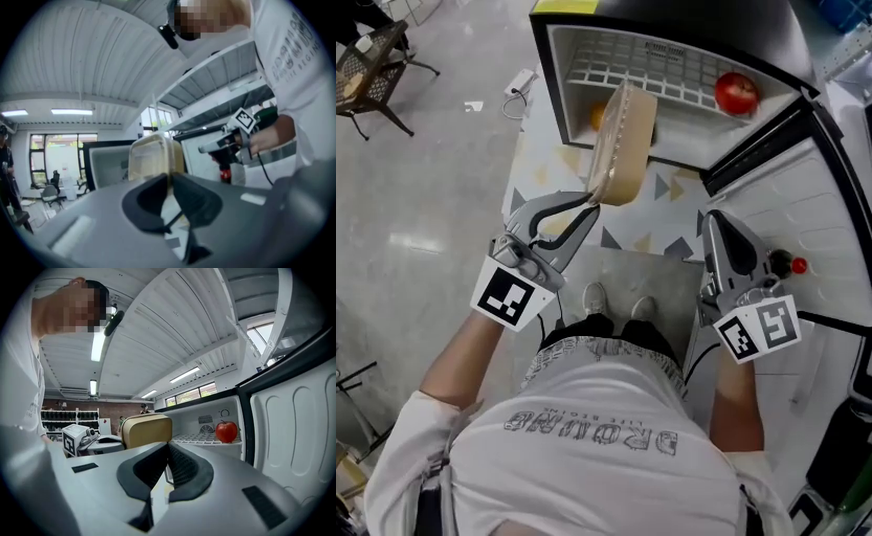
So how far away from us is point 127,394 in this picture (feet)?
I'd say 13.1 feet.
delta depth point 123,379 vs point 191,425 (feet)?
7.6 feet more distance.
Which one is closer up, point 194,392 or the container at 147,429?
The container at 147,429 is nearer the lens.
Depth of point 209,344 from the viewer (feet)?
Point 209,344 sits about 5.7 feet away.
